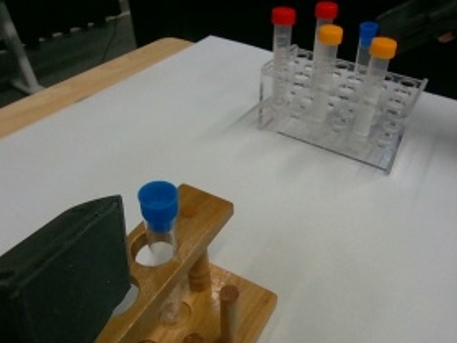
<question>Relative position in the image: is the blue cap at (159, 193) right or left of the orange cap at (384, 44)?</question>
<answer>left</answer>
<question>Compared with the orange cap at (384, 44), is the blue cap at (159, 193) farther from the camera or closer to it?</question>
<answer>closer</answer>
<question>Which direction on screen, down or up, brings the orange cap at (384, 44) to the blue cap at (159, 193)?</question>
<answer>down</answer>
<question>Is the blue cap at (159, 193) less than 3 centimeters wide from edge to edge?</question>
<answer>yes</answer>
